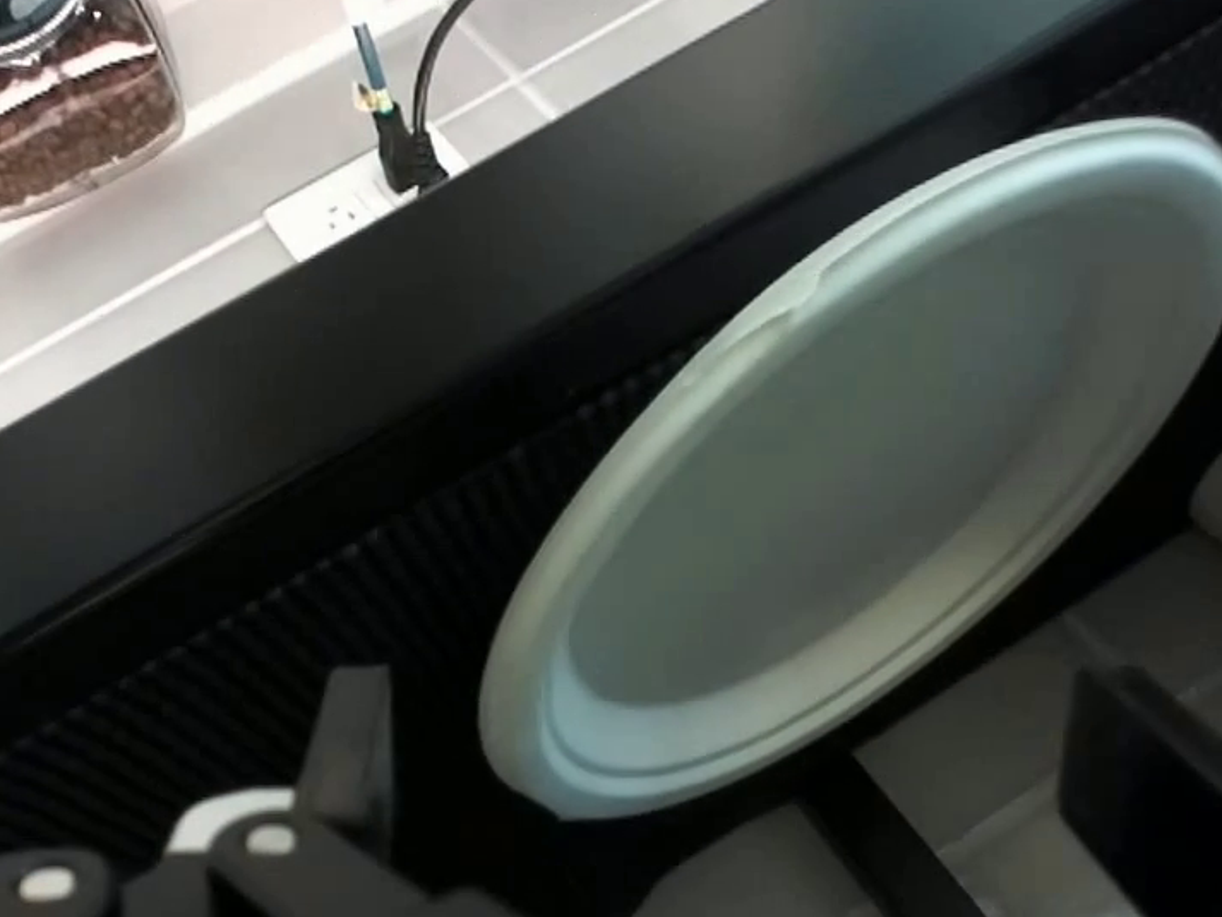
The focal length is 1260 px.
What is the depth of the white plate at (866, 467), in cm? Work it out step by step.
Actual size ≈ 20.3 cm
Opposite edges: (515, 789), (1210, 138)
Size in the image = √((1210 − 515)² + (789 − 138)²) = 952 px
Distance from the camera = focal length × actual size / size in the image = 1260 × 20.3 / 952 = 26.9 cm
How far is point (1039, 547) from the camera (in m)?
0.372
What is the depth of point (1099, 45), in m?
0.247
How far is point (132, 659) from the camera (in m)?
0.230
